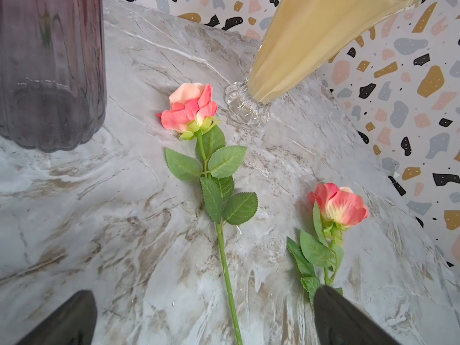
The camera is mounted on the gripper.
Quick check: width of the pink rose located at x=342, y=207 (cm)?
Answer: It's about 5.3 centimetres across.
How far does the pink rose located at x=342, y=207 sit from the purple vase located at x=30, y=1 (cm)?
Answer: Roughly 37.8 centimetres.
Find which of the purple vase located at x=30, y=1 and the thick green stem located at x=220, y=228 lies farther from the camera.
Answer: My answer is the thick green stem.
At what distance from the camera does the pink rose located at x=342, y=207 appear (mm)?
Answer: Estimated at 323 millimetres.
